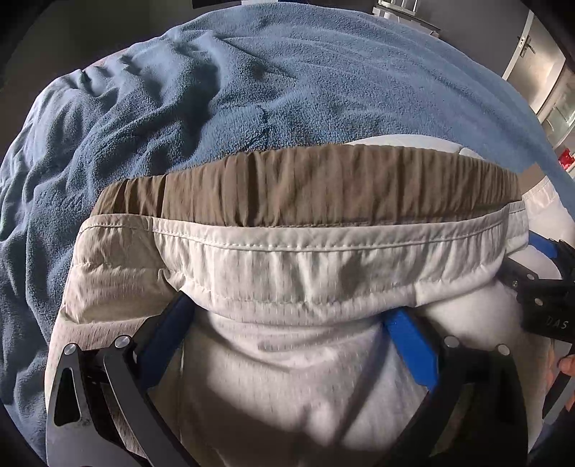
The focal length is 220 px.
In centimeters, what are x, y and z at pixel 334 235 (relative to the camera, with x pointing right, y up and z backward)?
(1.7, 0.0, -7.8)

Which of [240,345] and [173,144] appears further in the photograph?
[173,144]

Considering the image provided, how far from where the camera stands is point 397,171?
0.07 m

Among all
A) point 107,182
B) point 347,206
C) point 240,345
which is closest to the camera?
point 347,206

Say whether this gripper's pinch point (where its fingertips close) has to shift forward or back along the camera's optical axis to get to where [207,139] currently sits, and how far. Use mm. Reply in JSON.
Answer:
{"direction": "forward", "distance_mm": 31}

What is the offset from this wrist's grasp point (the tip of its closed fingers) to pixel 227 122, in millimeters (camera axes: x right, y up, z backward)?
(-51, 131, -37)

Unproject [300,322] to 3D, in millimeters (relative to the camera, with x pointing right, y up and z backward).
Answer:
(6, -36, -88)

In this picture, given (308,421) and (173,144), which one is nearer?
(308,421)

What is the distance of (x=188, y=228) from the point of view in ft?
0.31

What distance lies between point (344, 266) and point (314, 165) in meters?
0.04

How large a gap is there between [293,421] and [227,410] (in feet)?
0.11

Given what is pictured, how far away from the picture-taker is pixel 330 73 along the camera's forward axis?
21.2cm

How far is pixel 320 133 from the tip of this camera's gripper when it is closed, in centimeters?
13.0

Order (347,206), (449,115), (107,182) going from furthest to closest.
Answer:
(449,115) → (107,182) → (347,206)

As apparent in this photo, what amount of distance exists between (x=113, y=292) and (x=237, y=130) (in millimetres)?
147

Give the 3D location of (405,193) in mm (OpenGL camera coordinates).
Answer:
(45, 16, -75)

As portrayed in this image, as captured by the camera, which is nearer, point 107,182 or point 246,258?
point 246,258

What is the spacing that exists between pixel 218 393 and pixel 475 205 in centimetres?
15.2

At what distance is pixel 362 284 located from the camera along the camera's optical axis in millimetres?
85

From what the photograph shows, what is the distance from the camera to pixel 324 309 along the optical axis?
86 millimetres

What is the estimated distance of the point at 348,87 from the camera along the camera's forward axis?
205 mm

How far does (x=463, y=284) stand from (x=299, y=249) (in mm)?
83

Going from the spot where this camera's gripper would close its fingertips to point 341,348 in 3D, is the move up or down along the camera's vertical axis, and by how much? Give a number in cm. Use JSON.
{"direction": "down", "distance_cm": 2.0}

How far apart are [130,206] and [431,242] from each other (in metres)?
0.15

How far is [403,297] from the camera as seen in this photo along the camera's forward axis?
0.287 ft

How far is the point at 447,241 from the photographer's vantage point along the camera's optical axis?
0.252 feet

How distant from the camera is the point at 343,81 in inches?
8.21
